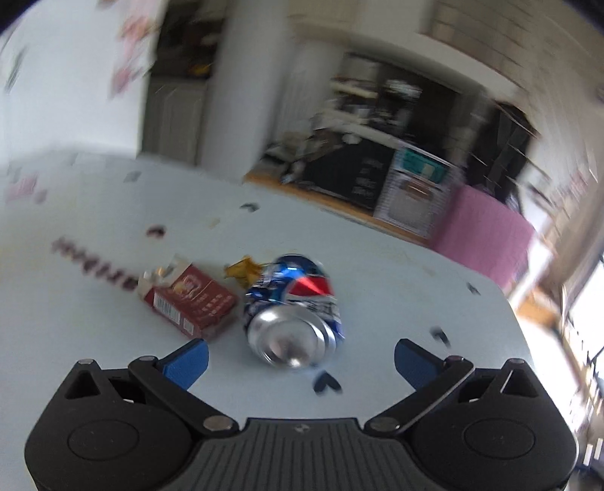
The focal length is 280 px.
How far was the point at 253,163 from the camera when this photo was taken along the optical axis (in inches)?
83.60

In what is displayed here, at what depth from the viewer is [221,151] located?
1971 mm

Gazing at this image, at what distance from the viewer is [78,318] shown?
0.665 feet

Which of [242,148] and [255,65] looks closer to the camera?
[255,65]

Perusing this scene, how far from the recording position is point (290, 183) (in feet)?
6.801

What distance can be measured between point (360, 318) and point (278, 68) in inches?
82.99

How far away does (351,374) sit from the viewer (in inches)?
9.68

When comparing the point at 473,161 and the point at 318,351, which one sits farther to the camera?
the point at 473,161

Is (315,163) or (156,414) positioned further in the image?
(315,163)

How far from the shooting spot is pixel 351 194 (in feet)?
6.519

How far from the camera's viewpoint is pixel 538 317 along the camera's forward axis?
1937mm

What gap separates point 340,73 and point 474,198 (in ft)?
4.655

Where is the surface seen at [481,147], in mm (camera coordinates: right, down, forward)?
(1185, -845, 1437)

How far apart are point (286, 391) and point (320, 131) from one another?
1.980 meters

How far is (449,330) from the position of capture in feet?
1.097

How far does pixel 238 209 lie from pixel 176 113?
2080mm

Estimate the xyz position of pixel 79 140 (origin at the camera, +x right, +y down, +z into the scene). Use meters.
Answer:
(-0.734, -0.448, 0.631)

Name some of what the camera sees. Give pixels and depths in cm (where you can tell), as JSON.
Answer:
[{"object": "red cigarette pack", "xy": [190, 300], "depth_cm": 23.7}, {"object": "crushed blue Pepsi can", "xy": [296, 302]}, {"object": "yellow wrapper scrap", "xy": [243, 269], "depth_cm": 28.0}, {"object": "pale blue table", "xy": [415, 287], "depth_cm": 39.4}]
